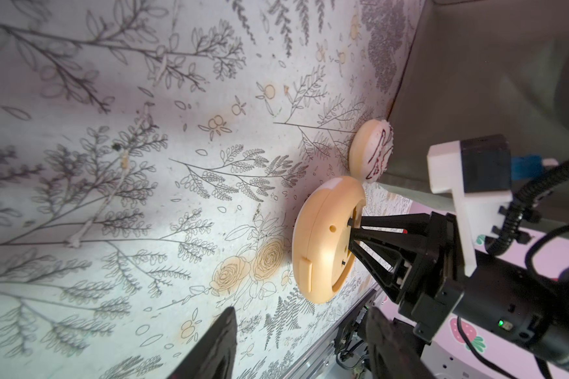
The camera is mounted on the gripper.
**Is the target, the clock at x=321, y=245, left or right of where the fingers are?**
The answer is right.

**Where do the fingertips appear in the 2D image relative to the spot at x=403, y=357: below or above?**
The fingertips appear above the spot at x=403, y=357 in the 2D image.

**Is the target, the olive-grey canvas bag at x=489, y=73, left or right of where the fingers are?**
The answer is right.

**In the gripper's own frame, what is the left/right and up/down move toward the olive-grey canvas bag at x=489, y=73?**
You'd move 0.202 m right and 0.088 m up.

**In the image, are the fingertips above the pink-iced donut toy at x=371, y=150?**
No.

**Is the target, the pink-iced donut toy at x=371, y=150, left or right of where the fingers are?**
The answer is right.

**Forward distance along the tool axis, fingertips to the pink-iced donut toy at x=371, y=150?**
Around 0.150 m forward.

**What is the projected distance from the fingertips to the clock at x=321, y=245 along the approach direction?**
The clock at x=321, y=245: 0.063 m.

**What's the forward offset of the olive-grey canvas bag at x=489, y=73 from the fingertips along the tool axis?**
About 0.204 m along the axis.

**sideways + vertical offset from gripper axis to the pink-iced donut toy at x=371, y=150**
It's 0.067 m right and 0.023 m up in the gripper's frame.

